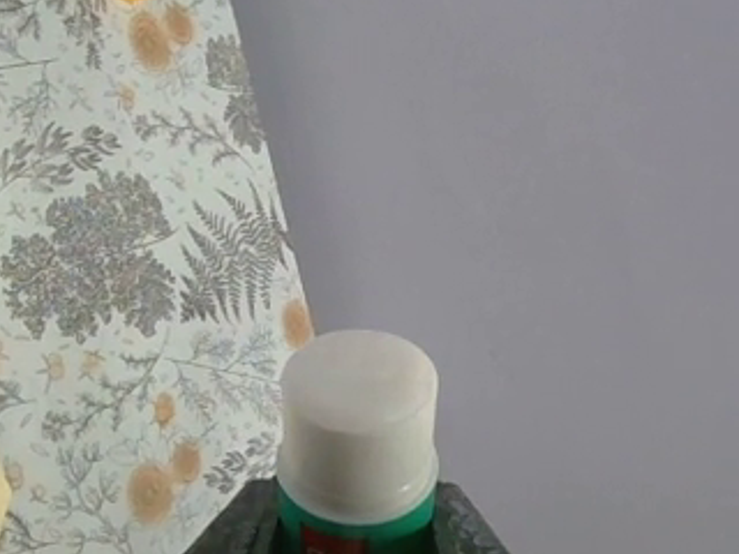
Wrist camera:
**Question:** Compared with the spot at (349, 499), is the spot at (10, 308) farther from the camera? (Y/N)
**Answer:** Y

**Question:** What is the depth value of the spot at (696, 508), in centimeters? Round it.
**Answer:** 73

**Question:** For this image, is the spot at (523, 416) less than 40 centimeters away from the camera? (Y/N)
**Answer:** N

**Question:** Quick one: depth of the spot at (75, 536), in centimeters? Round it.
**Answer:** 56

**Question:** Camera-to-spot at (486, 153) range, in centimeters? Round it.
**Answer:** 76

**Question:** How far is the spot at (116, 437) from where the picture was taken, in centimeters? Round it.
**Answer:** 60

